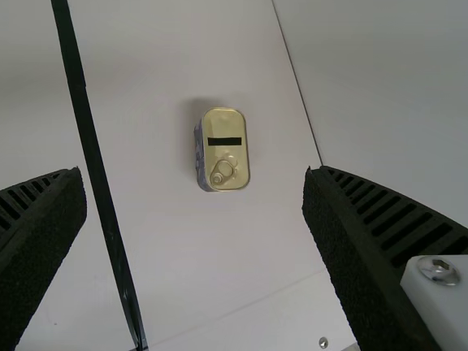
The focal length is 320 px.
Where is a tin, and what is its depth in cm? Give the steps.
Position in the image: (227, 152)
Opposite edges: (218, 107), (224, 190)
Apparent size = √((224 - 218)² + (190 - 107)²) = 83 px
Actual size ≈ 10.0 cm
Depth = focal length · actual size / apparent size = 320 · 10.0 / 83 = 38.6 cm
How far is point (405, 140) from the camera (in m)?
0.357
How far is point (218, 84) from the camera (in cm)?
44.4
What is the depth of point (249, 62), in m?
0.468
